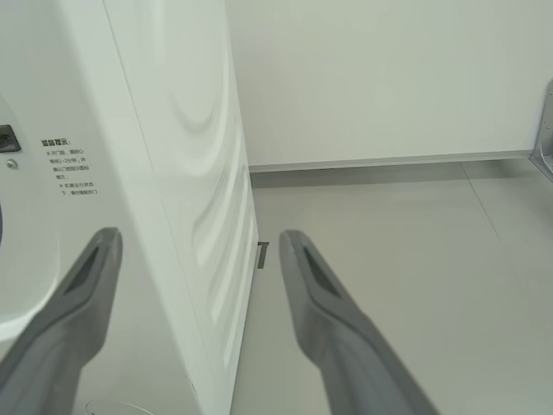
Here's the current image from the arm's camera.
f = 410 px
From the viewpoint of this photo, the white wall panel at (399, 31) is 777 millimeters away.
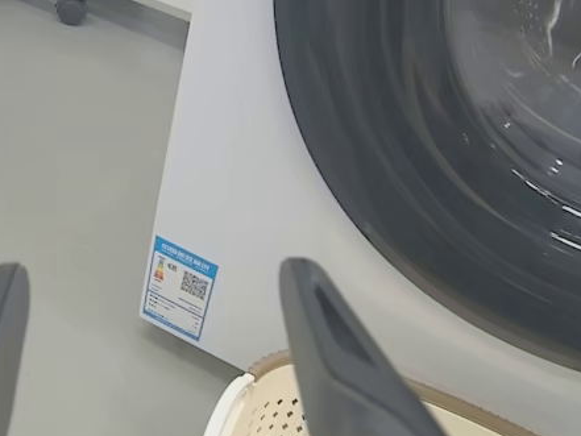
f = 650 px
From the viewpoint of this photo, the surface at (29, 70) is 881 millimeters away.
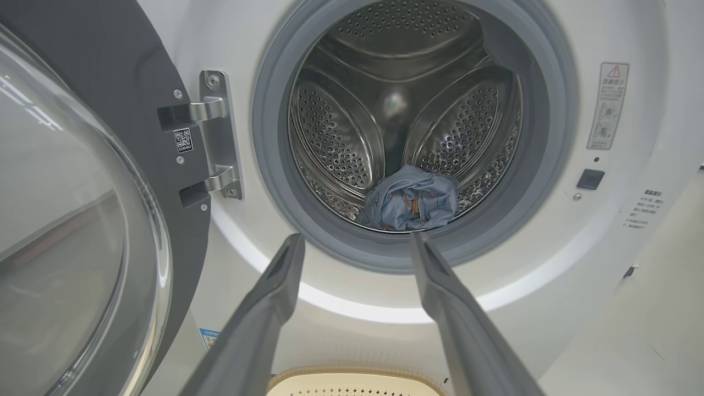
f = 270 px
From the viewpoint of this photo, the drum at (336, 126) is 541 millimeters away.
